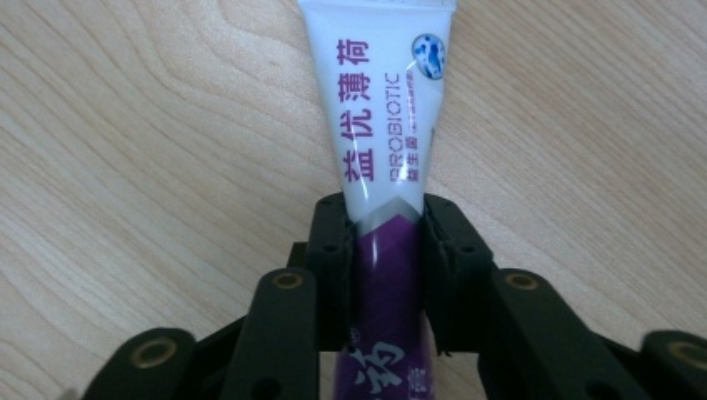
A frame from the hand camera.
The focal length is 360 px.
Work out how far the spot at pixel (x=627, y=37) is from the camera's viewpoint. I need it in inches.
4.6 in
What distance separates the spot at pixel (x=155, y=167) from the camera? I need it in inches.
4.6 in
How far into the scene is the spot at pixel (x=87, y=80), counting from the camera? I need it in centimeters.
11.7 cm
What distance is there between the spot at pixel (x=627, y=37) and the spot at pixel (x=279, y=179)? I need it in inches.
4.8 in
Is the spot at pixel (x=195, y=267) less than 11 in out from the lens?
yes
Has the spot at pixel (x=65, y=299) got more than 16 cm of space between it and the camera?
no
